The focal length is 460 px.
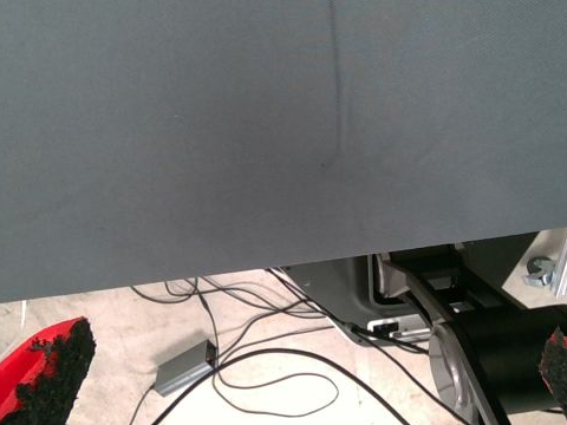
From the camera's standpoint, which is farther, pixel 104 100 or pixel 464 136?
pixel 464 136

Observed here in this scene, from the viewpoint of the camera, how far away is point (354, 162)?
10.70 inches

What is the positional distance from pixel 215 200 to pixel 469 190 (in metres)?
0.16

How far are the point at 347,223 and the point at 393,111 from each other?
0.07 meters

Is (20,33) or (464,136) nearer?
(20,33)

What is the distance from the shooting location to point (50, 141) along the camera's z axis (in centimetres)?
25.1

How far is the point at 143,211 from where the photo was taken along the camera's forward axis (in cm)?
27.7

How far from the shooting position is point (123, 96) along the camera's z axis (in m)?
0.24

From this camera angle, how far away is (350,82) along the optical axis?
24.9 centimetres

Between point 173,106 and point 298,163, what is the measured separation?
7.6cm

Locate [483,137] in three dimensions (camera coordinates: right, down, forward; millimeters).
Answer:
(116, -43, 270)

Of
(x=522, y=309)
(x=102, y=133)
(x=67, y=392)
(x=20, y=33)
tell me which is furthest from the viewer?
(x=522, y=309)

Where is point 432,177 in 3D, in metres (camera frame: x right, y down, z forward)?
(0.090, -0.021, 0.280)

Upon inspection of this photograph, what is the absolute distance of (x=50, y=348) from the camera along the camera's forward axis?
78 mm

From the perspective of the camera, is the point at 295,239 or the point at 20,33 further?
the point at 295,239

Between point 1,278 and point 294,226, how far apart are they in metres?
0.19

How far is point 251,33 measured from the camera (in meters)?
0.23

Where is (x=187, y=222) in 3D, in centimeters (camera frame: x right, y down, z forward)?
(-5.9, 0.6, 28.2)

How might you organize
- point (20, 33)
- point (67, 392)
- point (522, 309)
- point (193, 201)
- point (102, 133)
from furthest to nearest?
1. point (522, 309)
2. point (193, 201)
3. point (102, 133)
4. point (20, 33)
5. point (67, 392)

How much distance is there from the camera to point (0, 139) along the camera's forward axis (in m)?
0.25

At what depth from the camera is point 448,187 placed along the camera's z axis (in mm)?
284

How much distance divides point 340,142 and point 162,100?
0.10m

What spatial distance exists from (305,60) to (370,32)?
0.04 metres
